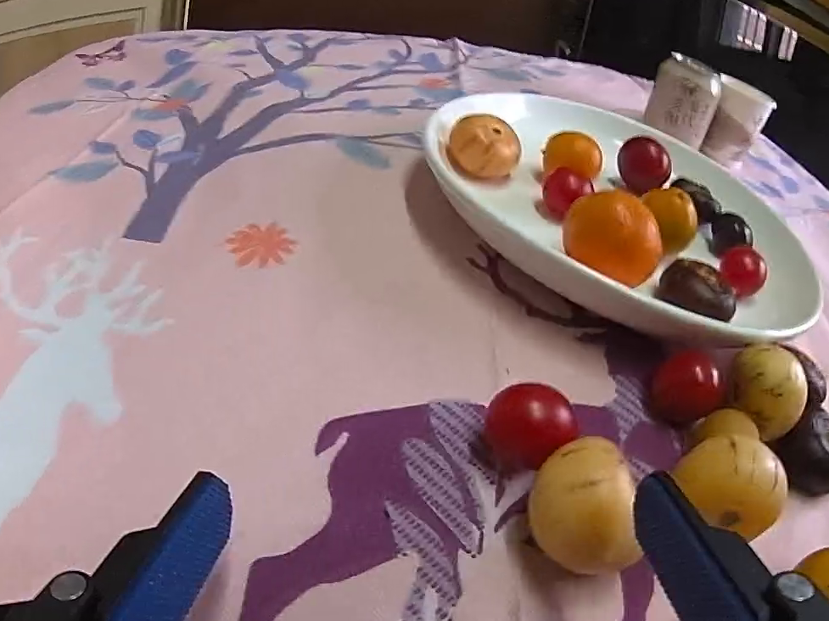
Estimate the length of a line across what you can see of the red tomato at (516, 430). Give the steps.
Real size ~ 3.0 cm
Endpoints: (490, 451), (563, 395)
Size in pixels = sqrt((563 - 490)**2 + (451 - 395)**2) = 92 px
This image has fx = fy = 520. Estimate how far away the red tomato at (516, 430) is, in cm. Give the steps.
Distance from the camera = focal length * real size / size in pixels = 520 * 3.0 / 92 = 17.0 cm
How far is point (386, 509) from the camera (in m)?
0.155
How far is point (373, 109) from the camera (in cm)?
36.6
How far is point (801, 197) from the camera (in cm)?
42.8
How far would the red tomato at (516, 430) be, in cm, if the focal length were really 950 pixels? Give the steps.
Distance from the camera = focal length * real size / size in pixels = 950 * 3.0 / 92 = 31.0 cm
